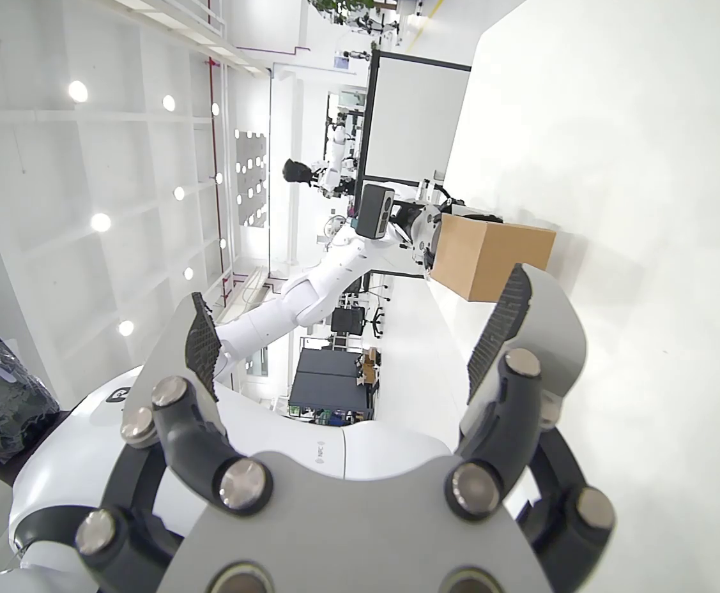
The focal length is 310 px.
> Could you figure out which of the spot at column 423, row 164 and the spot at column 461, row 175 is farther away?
the spot at column 423, row 164
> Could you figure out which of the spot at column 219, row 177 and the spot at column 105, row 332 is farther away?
the spot at column 219, row 177
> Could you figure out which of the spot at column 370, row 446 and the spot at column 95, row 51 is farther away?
the spot at column 95, row 51
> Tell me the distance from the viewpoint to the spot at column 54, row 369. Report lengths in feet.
~12.0 ft
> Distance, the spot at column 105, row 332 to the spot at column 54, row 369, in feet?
~2.6 ft
